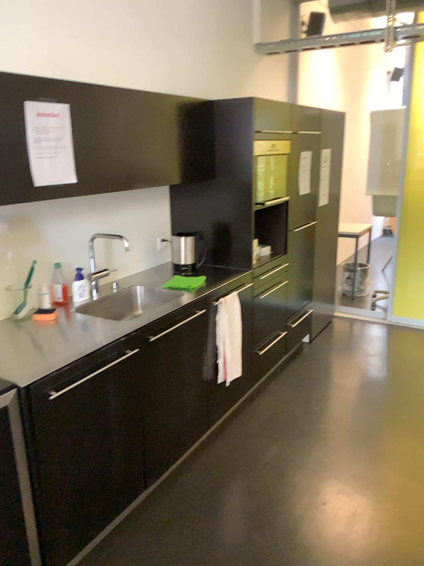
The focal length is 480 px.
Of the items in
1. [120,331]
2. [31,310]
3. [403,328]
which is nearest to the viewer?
[120,331]

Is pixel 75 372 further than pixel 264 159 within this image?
No

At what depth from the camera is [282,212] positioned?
332 centimetres

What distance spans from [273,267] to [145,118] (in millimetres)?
1421

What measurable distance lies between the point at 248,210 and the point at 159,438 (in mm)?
1366

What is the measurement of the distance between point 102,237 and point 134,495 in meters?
1.33

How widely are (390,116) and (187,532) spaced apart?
3.80 m

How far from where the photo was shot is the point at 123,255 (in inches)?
113

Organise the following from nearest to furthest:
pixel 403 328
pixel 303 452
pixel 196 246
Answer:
pixel 303 452
pixel 196 246
pixel 403 328

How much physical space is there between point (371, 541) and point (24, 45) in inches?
101

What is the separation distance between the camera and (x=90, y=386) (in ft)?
5.92

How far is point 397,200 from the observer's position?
13.8 feet

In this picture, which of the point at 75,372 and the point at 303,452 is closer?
the point at 75,372

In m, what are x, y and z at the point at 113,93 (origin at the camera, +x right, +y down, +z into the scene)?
(-0.43, -0.83, 2.10)

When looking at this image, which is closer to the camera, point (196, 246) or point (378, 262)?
point (196, 246)

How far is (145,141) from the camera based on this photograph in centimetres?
232

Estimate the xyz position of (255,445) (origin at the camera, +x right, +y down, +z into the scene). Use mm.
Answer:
(243, 907, 2722)

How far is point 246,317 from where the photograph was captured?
3053 mm

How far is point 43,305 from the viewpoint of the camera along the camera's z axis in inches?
89.7

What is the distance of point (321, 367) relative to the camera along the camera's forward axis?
3651mm

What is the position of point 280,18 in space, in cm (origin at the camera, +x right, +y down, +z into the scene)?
(61, -235, 426)

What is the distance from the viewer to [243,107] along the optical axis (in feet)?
8.92

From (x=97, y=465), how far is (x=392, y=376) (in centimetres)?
235
